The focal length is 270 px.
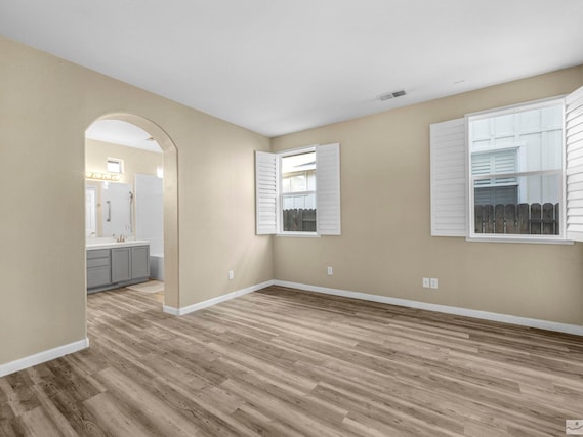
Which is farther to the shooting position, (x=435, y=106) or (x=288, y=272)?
(x=288, y=272)

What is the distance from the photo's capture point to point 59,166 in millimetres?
2568

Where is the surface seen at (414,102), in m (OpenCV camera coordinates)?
(1.62, -1.52, 3.53)

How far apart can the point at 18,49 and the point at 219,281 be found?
3.15 metres

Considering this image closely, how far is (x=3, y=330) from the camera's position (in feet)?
7.38

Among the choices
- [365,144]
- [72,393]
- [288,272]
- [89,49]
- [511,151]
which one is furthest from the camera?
[288,272]

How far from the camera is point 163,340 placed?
9.20 ft

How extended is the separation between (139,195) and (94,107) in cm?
337

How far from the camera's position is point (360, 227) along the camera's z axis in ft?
13.3

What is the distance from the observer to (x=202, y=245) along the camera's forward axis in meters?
3.83

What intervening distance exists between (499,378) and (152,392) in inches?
100

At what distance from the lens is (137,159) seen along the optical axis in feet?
19.1

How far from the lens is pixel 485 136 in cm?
318

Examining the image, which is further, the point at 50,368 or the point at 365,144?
the point at 365,144

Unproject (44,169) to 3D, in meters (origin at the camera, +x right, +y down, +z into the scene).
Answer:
(-2.17, -0.43, 2.48)

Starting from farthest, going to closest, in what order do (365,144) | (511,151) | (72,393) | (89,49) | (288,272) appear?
(288,272) > (365,144) > (511,151) > (89,49) > (72,393)

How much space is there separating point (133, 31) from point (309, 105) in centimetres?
209

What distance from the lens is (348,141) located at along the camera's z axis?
13.6ft

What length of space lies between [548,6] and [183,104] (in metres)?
3.67

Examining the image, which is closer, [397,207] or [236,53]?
[236,53]

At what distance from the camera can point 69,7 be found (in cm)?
196

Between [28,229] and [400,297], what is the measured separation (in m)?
4.08

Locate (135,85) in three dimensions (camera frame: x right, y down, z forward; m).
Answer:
(-1.73, -1.48, 3.10)
